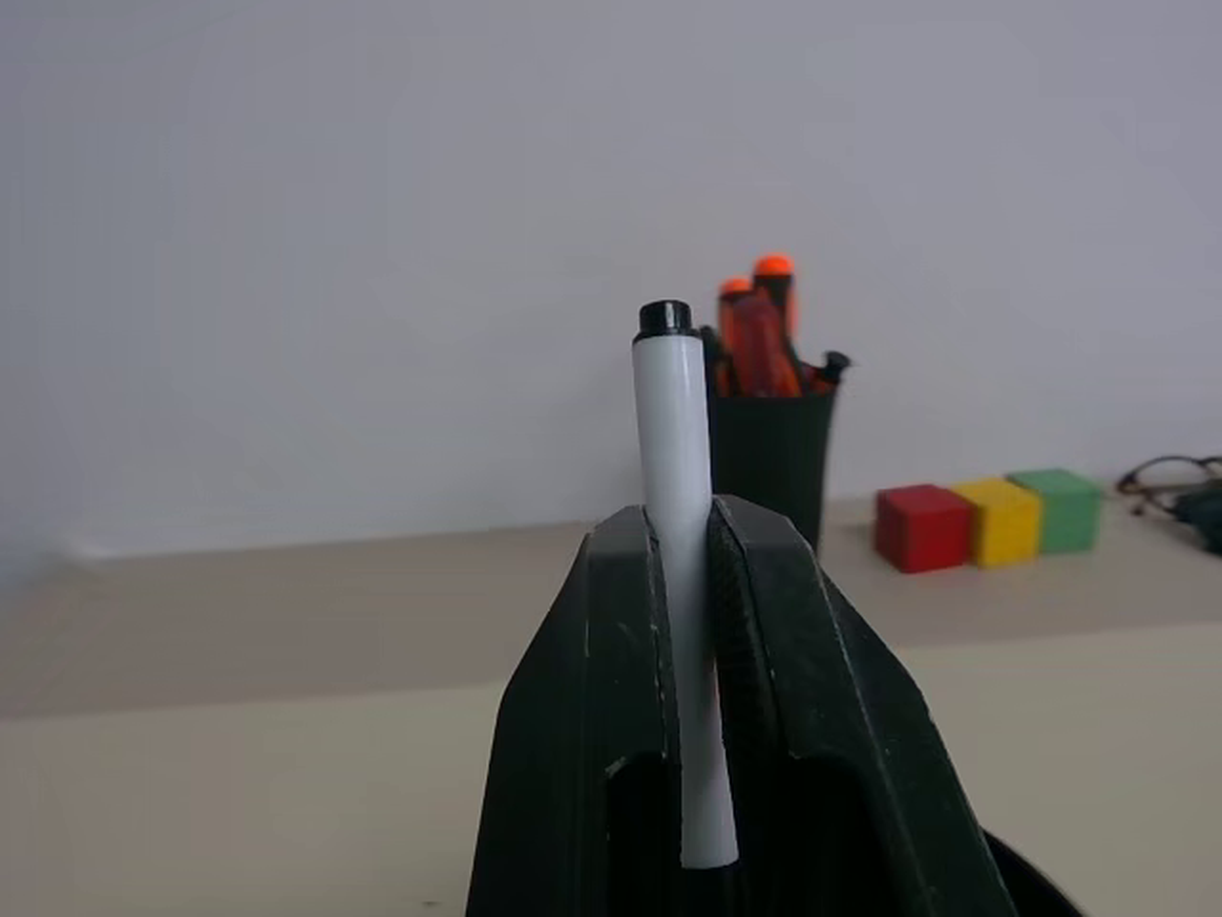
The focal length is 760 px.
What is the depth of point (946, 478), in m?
0.571
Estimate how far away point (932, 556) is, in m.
0.470
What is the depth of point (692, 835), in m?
0.091
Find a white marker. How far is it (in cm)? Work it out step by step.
Location: (671, 497)
Edge pixels: (663, 302), (707, 868)
Span in pixels = √((707 - 663)² + (868 - 302)²) = 568 px
Physical span ≈ 7.1 cm
Distance = focal length × physical span / span in pixels = 760 × 7.1 / 568 = 9.5 cm
